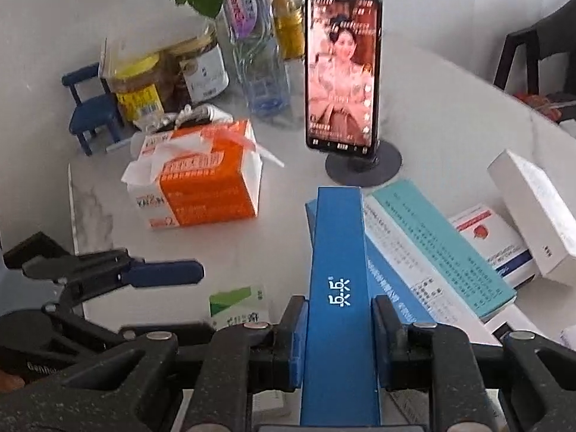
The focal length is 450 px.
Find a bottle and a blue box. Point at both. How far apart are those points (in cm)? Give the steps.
Bottle: pixel (258, 61), depth ~ 54.6 cm
Blue box: pixel (341, 383), depth ~ 10.9 cm
Difference in the image plane ~ 24.9 cm
Depth difference = 54.6 - 10.9 = 43.7 cm
Total distance = sqrt(difference in the image plane**2 + depth difference**2) = sqrt(24.9**2 + 43.7**2) = 50.3 cm
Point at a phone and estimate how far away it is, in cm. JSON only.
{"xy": [341, 23], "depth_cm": 39.0}
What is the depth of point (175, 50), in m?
0.57
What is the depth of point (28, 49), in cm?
50.2
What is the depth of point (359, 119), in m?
0.43
